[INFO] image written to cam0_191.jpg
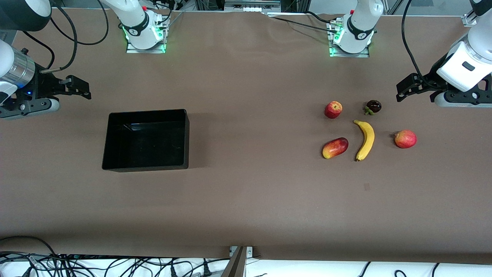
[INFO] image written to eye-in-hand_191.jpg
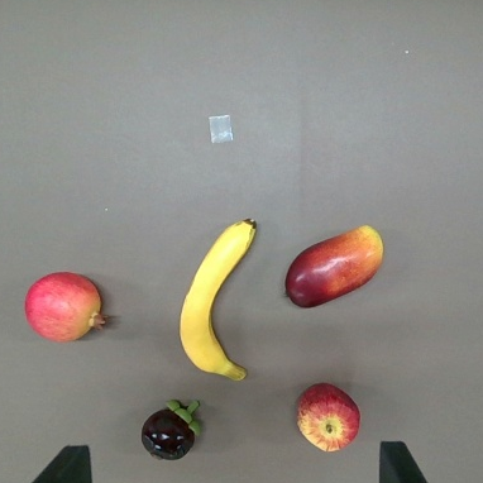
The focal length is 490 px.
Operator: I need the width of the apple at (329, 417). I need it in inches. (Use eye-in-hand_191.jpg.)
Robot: 3.0 inches
